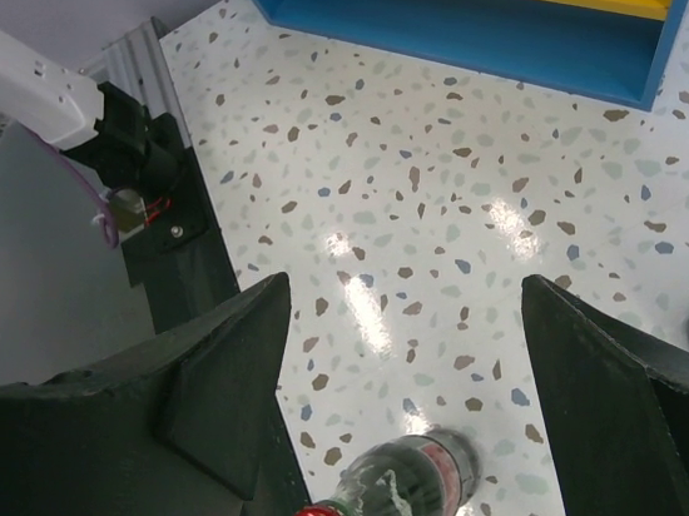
Question: Check the distance from my fingertips to the bottle at 412,476.
A) 0.05 metres
B) 0.16 metres
C) 0.09 metres
D) 0.29 metres
Answer: B)

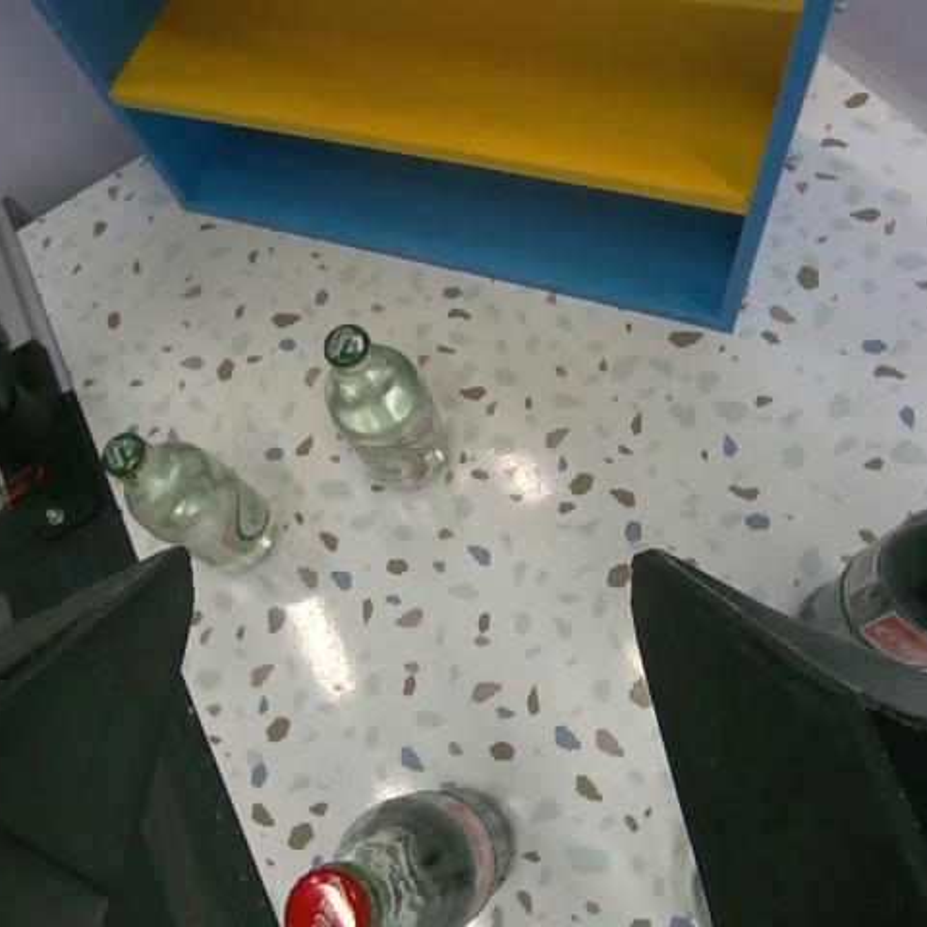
Question: Check the distance from my fingertips to the red-capped bottle at 425,858.
A) 0.19 metres
B) 0.32 metres
C) 0.55 metres
D) 0.95 metres
Answer: A)

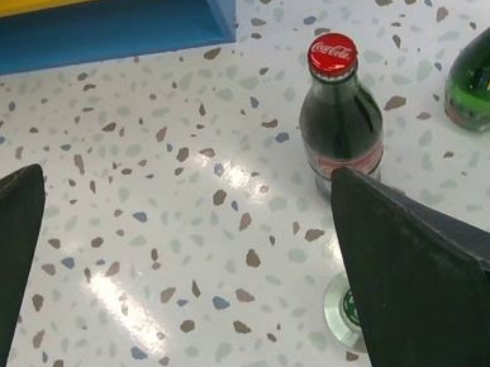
Question: Check the distance from my fingertips to the dark red-capped cola bottle at 339,118.
A) 0.39 metres
B) 0.11 metres
C) 0.21 metres
D) 0.06 metres
Answer: C)

